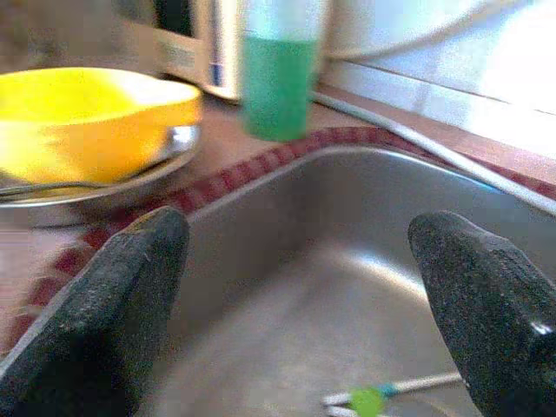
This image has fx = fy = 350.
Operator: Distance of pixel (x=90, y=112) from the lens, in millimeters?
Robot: 253mm from the camera.
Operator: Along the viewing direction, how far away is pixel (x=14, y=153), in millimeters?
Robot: That's 173mm.
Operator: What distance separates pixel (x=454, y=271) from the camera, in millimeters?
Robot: It's roughly 77mm from the lens.
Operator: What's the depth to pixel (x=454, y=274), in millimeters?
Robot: Its depth is about 77mm.
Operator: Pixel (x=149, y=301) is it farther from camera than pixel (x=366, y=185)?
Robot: No
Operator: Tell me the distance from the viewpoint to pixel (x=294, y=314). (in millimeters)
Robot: The camera is 340mm from pixel (x=294, y=314).
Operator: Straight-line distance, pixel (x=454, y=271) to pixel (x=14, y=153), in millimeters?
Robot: 199mm or so.
